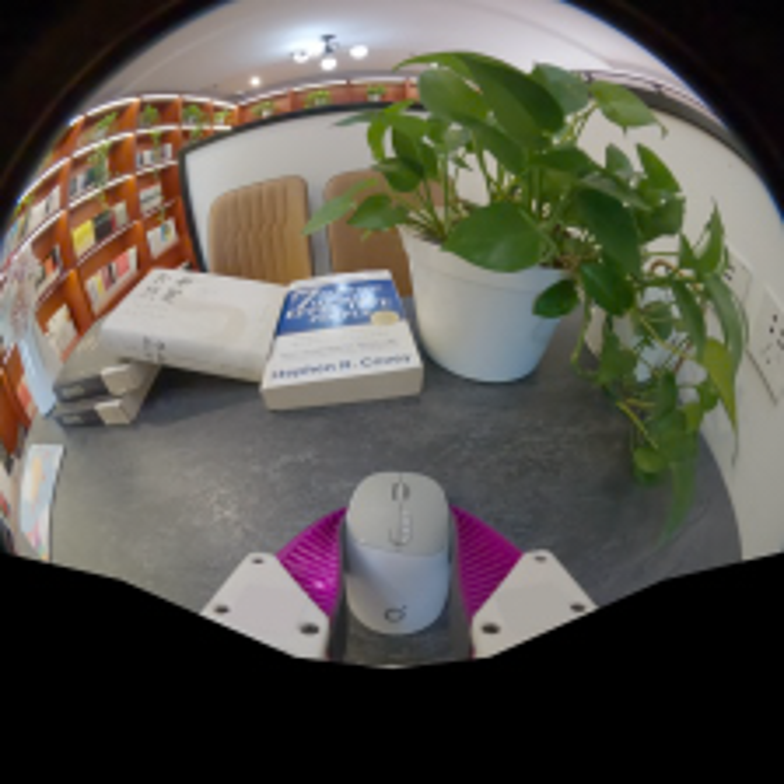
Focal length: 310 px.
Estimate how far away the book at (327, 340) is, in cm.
30.3
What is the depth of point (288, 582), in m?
0.081
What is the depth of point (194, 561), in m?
0.159
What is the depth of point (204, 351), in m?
0.248
